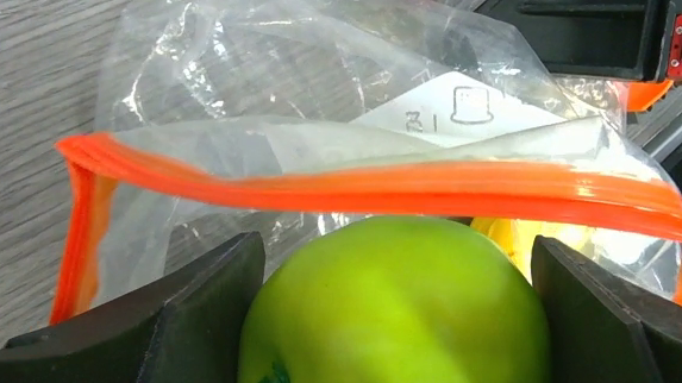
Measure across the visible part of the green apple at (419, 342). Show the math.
True size ≈ 6.7 cm
Edges: (241, 342), (548, 342)
Size in pixels = 548 − 241 = 307 px
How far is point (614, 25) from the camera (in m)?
0.19
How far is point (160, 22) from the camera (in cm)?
17.3
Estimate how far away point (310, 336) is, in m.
0.10
